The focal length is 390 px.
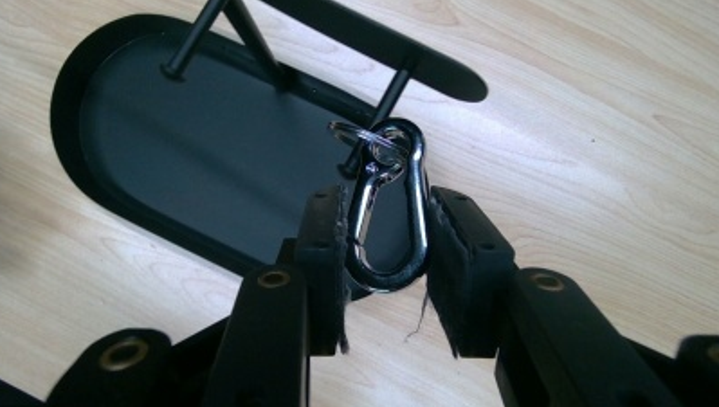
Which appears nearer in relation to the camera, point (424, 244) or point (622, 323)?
point (424, 244)

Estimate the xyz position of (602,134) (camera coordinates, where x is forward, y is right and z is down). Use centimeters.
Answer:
(31.1, 19.2, -5.5)

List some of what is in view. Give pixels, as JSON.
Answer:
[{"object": "small split ring", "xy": [361, 139]}]

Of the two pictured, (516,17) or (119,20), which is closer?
(119,20)

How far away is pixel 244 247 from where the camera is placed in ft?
1.01

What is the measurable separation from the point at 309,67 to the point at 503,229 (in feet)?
0.66

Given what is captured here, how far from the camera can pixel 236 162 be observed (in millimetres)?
311

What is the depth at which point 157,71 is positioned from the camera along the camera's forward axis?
0.31 metres

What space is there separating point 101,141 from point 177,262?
0.381ft

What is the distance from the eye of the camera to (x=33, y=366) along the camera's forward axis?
1.021 ft

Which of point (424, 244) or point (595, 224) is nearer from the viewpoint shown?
point (424, 244)

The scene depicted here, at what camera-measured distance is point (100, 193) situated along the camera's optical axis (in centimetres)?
30.6

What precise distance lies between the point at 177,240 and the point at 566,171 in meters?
0.31

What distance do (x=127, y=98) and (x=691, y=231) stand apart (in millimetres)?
462

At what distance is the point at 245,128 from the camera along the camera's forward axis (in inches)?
12.27

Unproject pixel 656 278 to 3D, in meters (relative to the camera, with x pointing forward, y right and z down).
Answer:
(0.308, 0.233, 0.059)

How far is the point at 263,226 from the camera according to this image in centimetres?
31.0

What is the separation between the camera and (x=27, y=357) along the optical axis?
31.2cm
